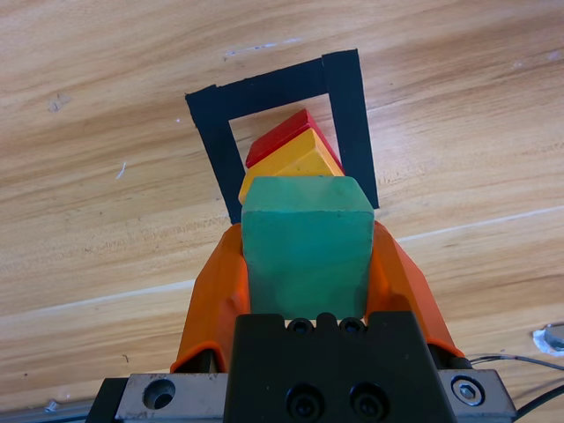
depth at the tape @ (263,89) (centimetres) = 20.3
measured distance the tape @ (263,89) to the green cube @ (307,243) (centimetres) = 12.6
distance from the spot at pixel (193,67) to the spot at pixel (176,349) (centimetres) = 23.4
